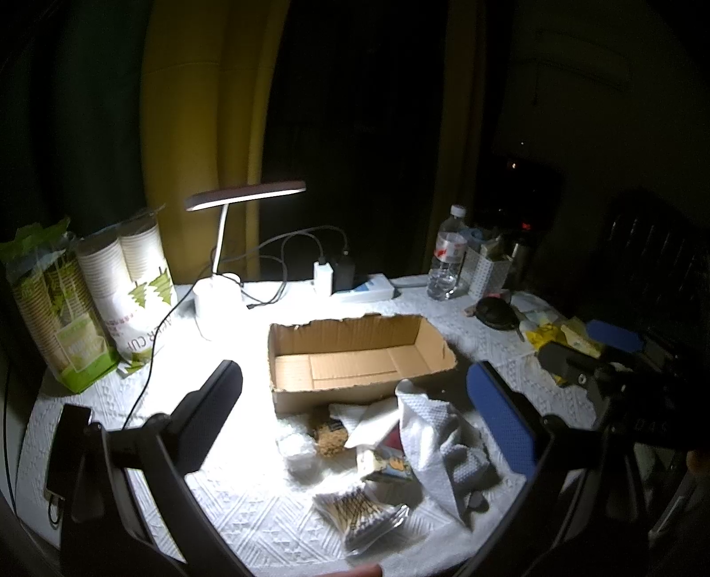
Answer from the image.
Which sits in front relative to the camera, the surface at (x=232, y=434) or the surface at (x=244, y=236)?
surface at (x=232, y=434)
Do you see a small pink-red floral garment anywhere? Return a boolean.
false
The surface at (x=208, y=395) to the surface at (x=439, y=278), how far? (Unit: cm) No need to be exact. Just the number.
59
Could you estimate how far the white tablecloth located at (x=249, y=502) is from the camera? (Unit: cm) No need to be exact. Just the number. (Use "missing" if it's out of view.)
22
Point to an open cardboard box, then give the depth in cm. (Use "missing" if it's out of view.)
(x=355, y=355), 45 centimetres
